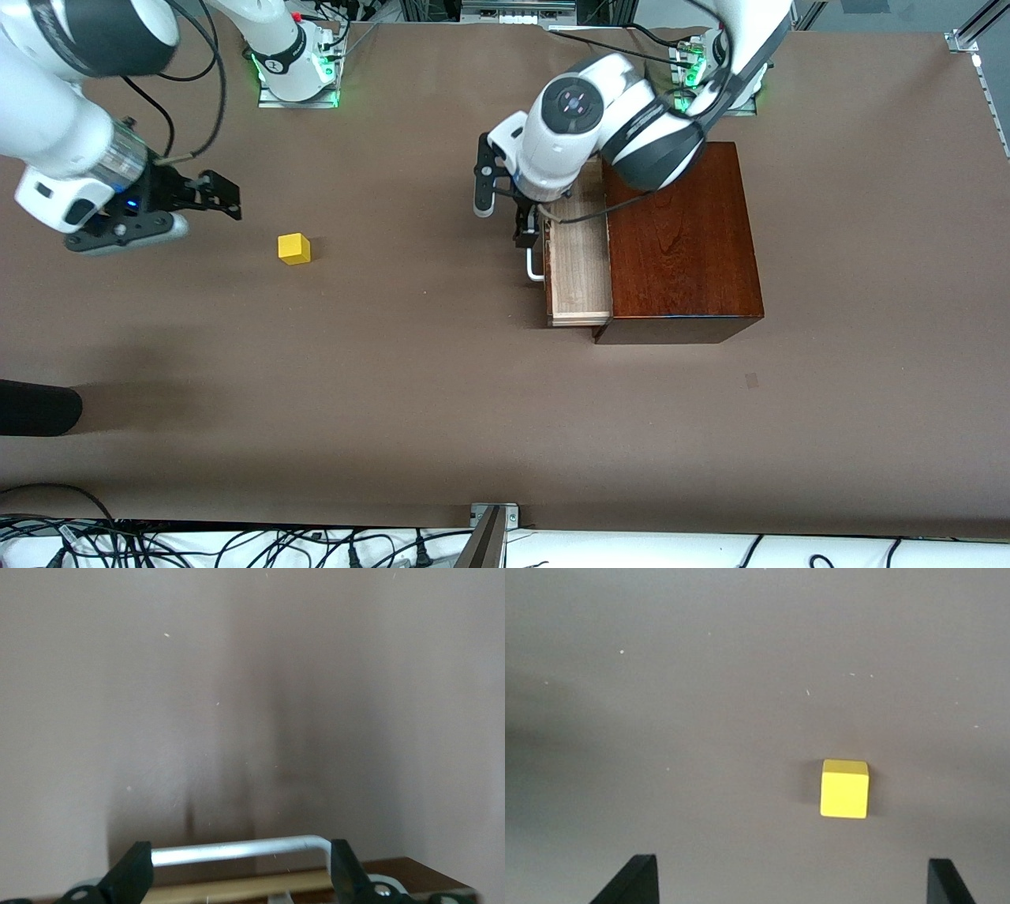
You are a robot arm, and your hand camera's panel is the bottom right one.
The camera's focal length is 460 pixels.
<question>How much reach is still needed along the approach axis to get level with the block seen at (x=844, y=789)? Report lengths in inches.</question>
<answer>12.7 inches.</answer>
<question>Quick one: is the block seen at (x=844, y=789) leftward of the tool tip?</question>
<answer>No.</answer>
